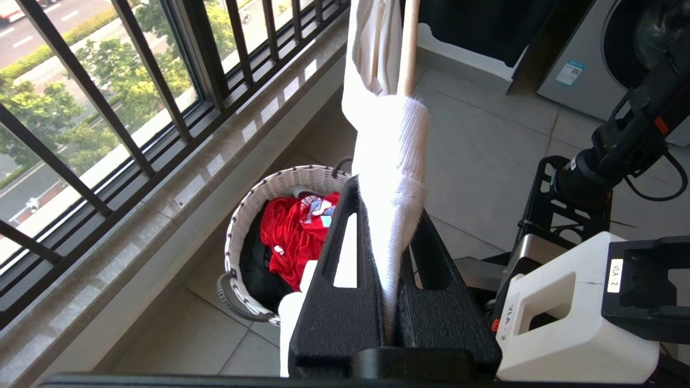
Input: Distance of the laundry basket at 254,200 from the lens? Report lengths in cm.
Output: 82.0 centimetres.
Input: Next: depth of point 283,56 minus depth of point 21,312. Report lengths in cm.
Output: 39.7 centimetres.
Input: I'd like the distance from the camera to point 461,62. Report lengths in cm.
Output: 153.7 centimetres.
Input: Point 19,132 — depth? Report lengths in cm.
Output: 56.2 centimetres.
Input: Where along the depth axis is point 54,214, counting from the camera? Report lengths in cm.
Output: 74.1 centimetres.
Input: How long would a straight line from point 21,312 to the laundry basket at 254,200 be? Report lengths in cm.
Output: 49.6 centimetres.
